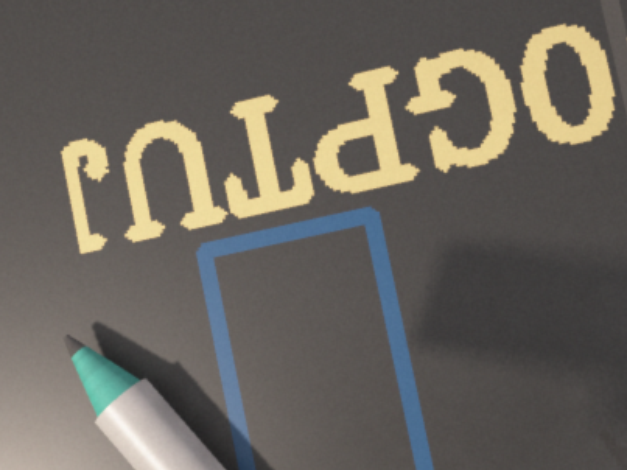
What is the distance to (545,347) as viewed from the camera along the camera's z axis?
0.189m

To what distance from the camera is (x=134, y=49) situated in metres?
0.203

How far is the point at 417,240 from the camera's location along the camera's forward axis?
193 mm

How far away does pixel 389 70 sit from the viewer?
197 mm

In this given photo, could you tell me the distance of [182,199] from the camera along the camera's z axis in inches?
7.84

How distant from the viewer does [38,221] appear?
20.2 cm

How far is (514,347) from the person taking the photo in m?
0.189
